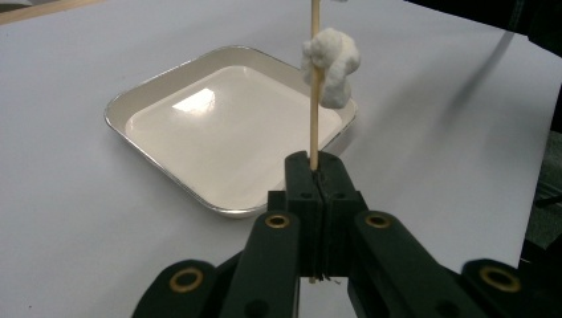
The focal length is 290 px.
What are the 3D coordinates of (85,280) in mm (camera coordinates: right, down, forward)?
(-100, 62, 145)

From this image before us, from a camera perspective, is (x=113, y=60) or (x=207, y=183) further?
(x=113, y=60)

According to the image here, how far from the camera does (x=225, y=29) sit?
344mm

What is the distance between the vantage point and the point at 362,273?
2.71 inches

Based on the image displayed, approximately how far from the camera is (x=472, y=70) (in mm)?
320

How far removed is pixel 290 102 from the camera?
0.253 metres

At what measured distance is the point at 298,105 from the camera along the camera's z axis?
0.824 feet

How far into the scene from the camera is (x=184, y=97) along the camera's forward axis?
0.248 metres

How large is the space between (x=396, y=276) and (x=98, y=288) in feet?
0.493

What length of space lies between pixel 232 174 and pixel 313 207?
0.404ft

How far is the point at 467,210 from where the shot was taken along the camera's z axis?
0.192m

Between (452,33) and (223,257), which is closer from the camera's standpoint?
(223,257)

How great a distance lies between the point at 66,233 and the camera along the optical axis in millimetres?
161

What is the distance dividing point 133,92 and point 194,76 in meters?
0.057

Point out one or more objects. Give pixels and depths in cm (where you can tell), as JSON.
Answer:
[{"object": "thin wooden skewer", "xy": [313, 125]}, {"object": "shallow white square tray", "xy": [219, 133], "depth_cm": 22.1}]

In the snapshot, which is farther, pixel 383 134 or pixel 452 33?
pixel 452 33

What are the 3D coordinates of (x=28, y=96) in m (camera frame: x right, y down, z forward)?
(-0.211, -0.053, 0.238)

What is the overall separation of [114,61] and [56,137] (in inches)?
4.24
